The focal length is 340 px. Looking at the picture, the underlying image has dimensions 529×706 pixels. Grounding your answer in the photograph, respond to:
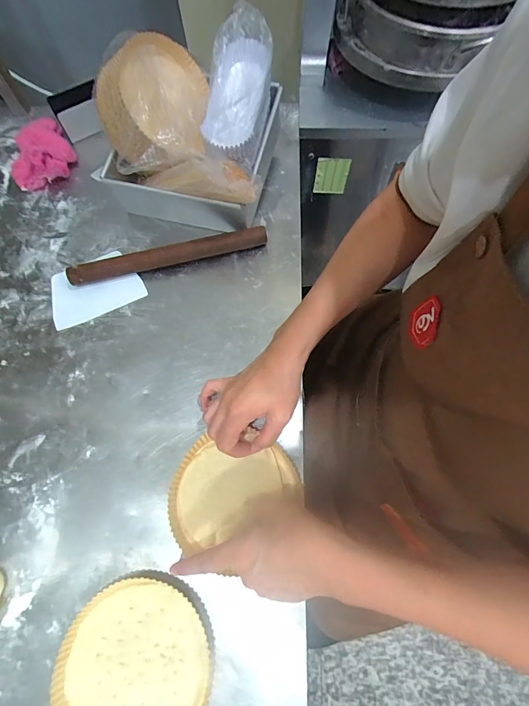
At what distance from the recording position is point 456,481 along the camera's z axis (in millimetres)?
308

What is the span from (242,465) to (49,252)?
44.2cm

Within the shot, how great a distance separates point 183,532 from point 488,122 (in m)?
0.438

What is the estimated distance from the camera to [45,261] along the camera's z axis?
20.72 inches

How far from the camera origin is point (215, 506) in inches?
15.37

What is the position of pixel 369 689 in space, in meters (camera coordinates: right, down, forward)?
(0.290, 0.928, 0.949)

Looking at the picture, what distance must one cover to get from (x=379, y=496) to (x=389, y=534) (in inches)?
1.60

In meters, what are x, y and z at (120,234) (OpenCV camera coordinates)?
(-0.224, -0.185, 0.535)

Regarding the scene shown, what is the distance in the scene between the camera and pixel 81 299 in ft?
1.631

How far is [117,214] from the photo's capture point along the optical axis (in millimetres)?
553

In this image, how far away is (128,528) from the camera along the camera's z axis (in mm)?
390

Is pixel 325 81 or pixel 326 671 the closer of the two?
pixel 325 81

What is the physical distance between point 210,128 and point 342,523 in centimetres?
56.9

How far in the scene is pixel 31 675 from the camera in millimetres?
345

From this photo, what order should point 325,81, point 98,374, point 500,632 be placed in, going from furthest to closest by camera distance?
point 325,81, point 98,374, point 500,632

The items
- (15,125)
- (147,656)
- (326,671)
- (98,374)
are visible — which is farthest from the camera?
(326,671)

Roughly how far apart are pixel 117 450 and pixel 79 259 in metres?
0.302

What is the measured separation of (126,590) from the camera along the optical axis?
36.4 cm

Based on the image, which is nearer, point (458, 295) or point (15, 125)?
point (458, 295)

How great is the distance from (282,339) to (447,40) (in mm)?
641

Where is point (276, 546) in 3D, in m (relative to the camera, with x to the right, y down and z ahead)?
(0.010, 0.158, 0.282)

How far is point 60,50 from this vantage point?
2.780 feet
